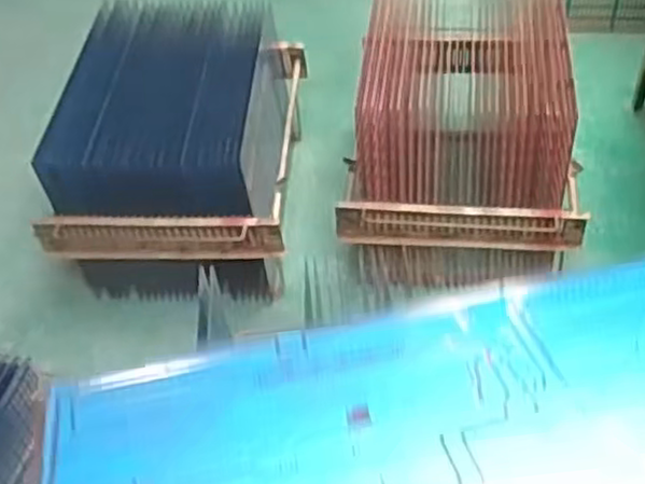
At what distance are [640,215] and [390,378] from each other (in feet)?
3.972

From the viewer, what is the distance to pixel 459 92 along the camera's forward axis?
3.816 feet

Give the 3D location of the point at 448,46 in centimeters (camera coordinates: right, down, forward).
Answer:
(19.4, -29.8, 116.6)

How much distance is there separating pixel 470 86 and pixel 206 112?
416 millimetres

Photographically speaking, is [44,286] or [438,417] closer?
[438,417]

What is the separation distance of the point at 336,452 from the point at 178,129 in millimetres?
928

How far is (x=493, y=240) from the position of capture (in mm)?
1223

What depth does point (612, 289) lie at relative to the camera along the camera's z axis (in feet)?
1.473

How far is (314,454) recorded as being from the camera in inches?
13.93

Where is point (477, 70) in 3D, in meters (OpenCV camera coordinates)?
(0.236, -0.260, 1.150)

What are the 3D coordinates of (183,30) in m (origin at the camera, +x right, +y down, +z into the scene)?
(-0.247, -0.378, 1.413)

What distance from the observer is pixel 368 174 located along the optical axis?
121.6cm

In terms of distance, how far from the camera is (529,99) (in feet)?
3.670

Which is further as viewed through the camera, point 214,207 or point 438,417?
point 214,207

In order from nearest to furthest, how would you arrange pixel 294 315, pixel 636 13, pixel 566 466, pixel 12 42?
pixel 566 466, pixel 294 315, pixel 636 13, pixel 12 42

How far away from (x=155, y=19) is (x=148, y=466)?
1.227 meters

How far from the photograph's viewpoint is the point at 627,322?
413 mm

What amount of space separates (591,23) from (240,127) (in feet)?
3.373

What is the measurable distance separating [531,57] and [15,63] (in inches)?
56.28

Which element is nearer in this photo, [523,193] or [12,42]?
[523,193]

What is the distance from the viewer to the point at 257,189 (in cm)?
122.1

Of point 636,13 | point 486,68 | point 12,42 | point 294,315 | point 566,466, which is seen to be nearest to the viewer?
point 566,466

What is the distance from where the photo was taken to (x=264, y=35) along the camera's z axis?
4.645ft
